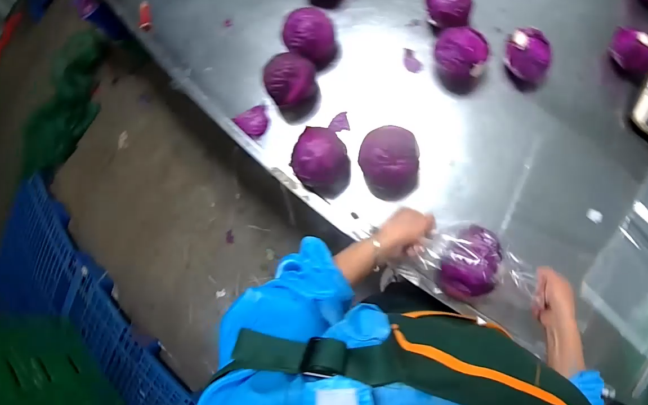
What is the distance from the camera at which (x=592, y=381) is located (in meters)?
0.306

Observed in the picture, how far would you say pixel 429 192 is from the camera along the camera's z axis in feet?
2.001

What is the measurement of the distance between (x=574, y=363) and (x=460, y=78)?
0.571 meters

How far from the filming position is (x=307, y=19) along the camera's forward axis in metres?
0.620

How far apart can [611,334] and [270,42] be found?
38.99 inches

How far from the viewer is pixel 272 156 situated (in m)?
0.671

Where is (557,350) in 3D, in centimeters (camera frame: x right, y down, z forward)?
(31.1, 23.0, 38.3)

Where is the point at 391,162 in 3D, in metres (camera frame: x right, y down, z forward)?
(0.105, -0.062, 0.532)

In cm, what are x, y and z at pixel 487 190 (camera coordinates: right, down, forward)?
(30.1, -1.8, 59.3)

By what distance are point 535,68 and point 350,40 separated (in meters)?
0.401

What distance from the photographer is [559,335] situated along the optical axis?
390 mm

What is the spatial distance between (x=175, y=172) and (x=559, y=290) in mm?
1775

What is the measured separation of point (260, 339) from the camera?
0.849 ft

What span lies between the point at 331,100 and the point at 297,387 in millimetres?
615

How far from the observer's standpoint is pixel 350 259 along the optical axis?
458 mm

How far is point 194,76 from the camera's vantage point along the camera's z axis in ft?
2.539

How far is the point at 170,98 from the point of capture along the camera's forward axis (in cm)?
186.5

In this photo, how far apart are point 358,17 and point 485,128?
382 millimetres
